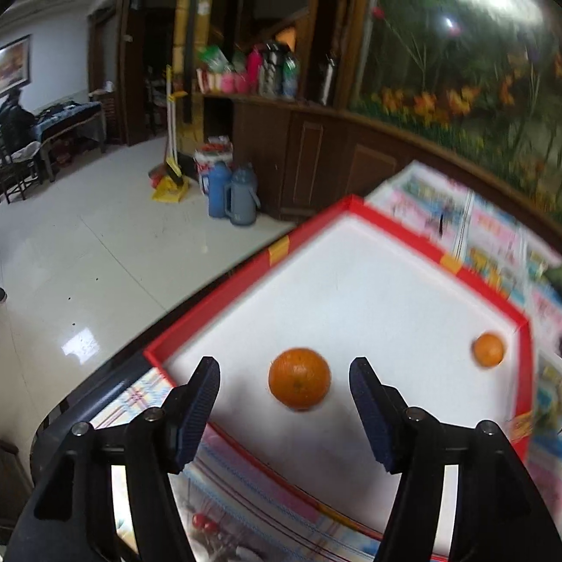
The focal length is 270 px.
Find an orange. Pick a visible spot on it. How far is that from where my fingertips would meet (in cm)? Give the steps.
Where the fingertips would meet: pixel (284, 362), depth ≈ 13.1 cm
Orange: pixel (298, 375), depth ≈ 13.4 cm
Ahead = object depth − fingertip depth = 13.4 − 13.1 = 0.3 cm
Right of the fingertips ≈ 0.7 cm
Down from the fingertips ≈ 0.8 cm
Total distance = √(ahead² + right² + down²) = √(0.3² + 0.7² + 0.8²) = 1.1 cm
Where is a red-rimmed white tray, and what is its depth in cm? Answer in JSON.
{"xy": [351, 285], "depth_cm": 22.4}
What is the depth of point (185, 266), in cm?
129.2
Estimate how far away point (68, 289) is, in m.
1.096
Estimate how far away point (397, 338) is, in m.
0.194
